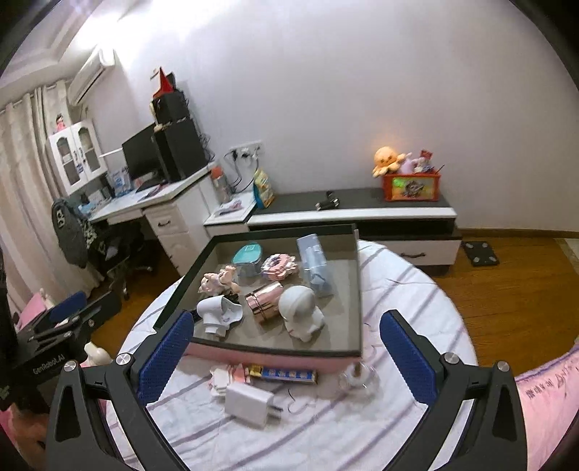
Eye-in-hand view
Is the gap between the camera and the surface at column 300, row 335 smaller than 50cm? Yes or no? Yes.
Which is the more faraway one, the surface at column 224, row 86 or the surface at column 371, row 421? The surface at column 224, row 86.
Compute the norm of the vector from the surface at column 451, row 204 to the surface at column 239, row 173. 151.4cm.
